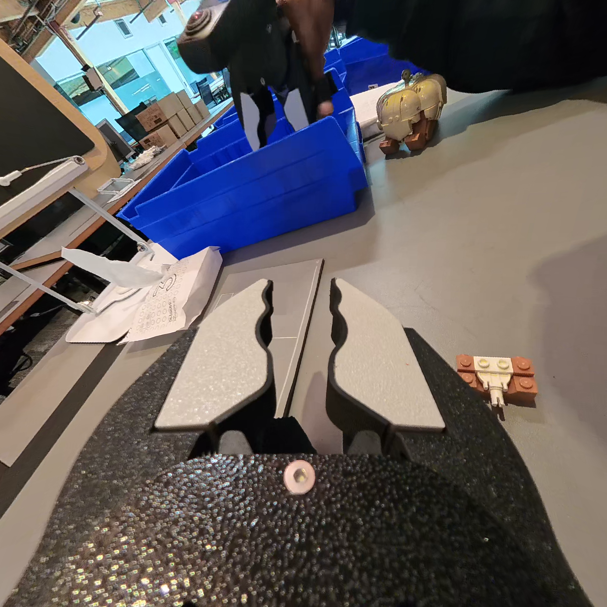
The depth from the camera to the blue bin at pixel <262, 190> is 279 mm.
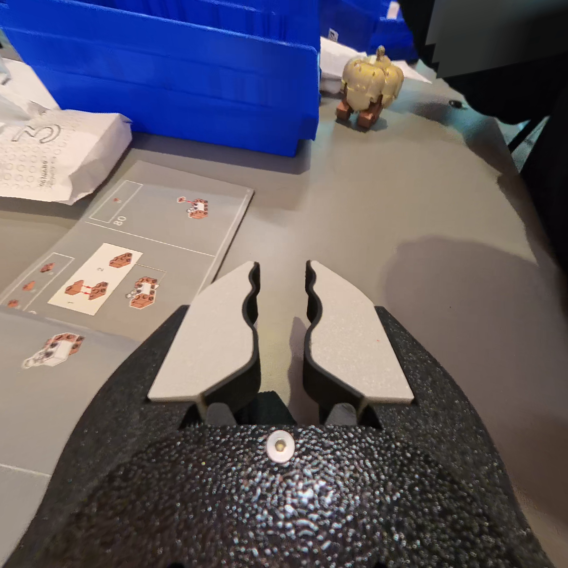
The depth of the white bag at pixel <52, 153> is 205 mm.
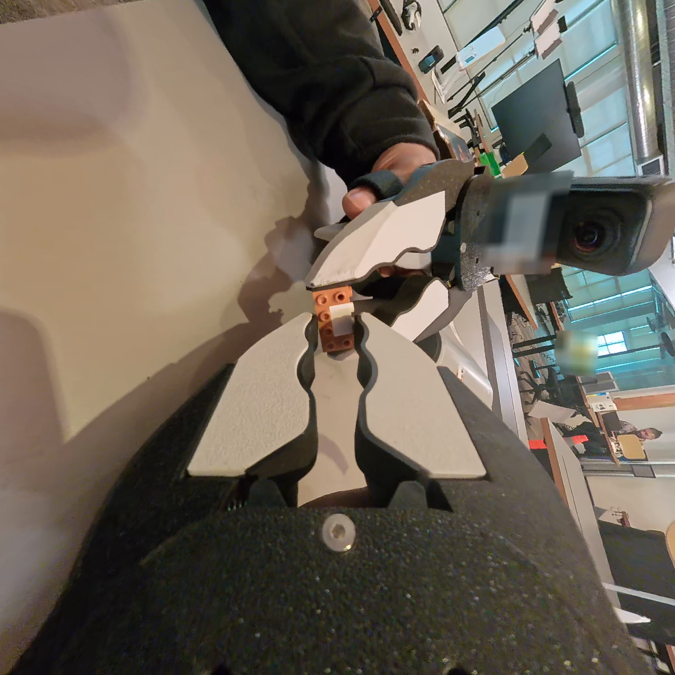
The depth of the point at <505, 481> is 62 mm.
